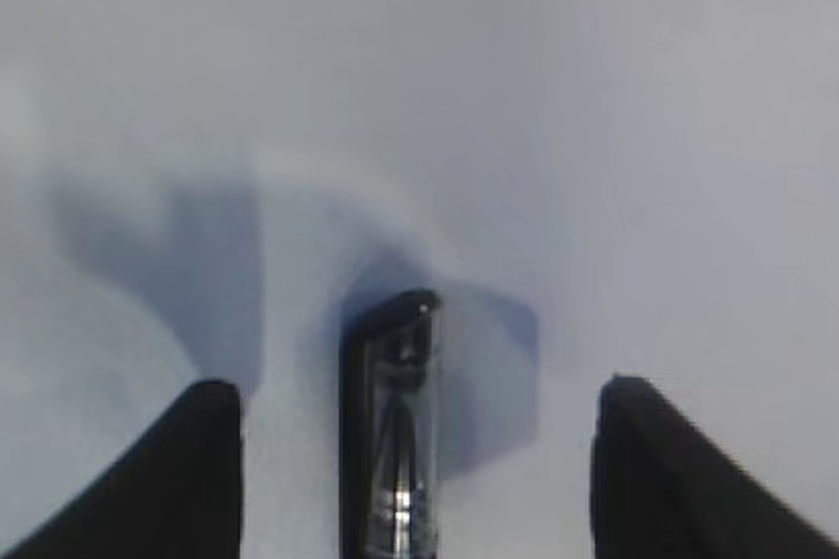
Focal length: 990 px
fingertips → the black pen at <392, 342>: 14 mm
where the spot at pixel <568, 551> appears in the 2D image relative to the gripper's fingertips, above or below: below
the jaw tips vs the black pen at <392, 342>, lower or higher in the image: lower
